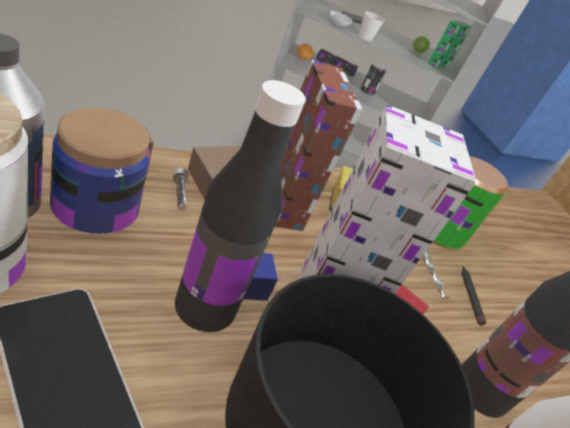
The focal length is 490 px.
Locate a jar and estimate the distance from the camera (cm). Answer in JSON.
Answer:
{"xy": [98, 169], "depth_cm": 43.6}

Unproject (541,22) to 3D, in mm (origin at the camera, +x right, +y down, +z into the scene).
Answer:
(1312, -975, 2506)

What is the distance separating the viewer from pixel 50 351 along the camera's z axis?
0.376 metres

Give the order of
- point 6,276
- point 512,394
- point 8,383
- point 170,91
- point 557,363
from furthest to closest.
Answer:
point 170,91
point 512,394
point 557,363
point 6,276
point 8,383

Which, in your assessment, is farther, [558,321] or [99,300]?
[99,300]

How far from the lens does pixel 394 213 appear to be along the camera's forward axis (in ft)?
1.278

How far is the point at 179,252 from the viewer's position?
1.662 ft

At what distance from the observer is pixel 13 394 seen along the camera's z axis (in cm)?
34.5

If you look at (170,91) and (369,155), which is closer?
(369,155)

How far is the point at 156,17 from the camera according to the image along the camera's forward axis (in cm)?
251.2

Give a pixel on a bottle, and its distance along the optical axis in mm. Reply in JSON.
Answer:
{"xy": [239, 215], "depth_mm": 359}

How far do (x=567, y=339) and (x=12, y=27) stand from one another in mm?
2224

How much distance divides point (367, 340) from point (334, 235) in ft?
0.354

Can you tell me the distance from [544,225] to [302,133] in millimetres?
514

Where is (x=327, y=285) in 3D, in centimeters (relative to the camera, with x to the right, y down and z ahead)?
(3.6, 6.1, 42.0)

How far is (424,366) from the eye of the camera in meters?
0.419

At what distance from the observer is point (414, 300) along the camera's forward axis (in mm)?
550

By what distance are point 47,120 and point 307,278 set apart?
1.485m

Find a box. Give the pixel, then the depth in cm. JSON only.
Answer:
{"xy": [315, 142], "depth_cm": 51.2}

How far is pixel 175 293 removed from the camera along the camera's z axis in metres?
0.466
